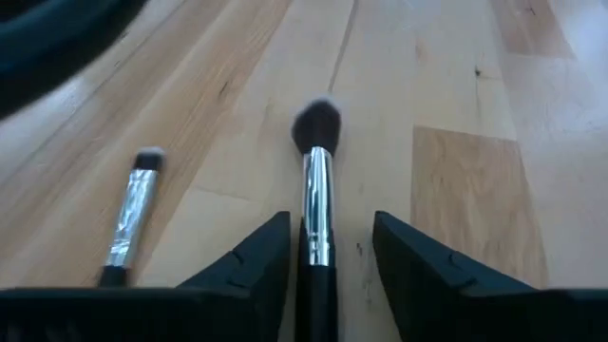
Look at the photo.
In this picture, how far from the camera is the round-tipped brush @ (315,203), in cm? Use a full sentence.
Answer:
The depth of the round-tipped brush @ (315,203) is 10.0 cm.
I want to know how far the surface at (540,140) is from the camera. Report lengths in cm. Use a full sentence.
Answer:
In this image, the depth of the surface at (540,140) is roughly 12.1 cm.
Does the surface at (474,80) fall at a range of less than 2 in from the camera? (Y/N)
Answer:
N
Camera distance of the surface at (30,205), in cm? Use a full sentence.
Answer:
In camera coordinates, the surface at (30,205) has a depth of 11.0 cm.
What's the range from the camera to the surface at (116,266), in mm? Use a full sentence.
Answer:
The depth of the surface at (116,266) is 93 mm.
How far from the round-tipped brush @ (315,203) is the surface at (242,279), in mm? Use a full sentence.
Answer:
The round-tipped brush @ (315,203) lies at a distance from the surface at (242,279) of about 43 mm.
